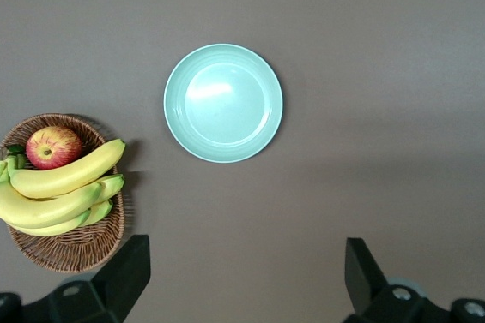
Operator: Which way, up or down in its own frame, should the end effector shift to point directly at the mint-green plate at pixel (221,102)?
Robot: It's up.
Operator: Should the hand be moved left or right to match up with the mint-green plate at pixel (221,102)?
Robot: From what I can see, left.
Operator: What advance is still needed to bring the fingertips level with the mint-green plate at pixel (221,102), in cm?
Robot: Close to 41.5 cm.
